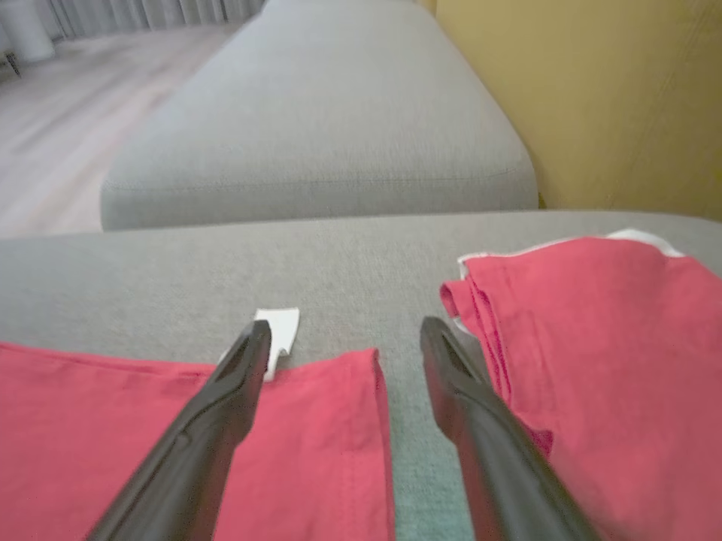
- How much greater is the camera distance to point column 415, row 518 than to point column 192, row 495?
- About 74 millimeters
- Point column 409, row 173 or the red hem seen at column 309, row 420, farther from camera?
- Point column 409, row 173
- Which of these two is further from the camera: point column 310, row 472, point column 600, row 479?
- Point column 310, row 472
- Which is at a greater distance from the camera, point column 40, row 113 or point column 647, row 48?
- Point column 40, row 113
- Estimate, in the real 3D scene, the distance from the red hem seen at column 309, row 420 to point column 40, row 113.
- About 2229 millimeters
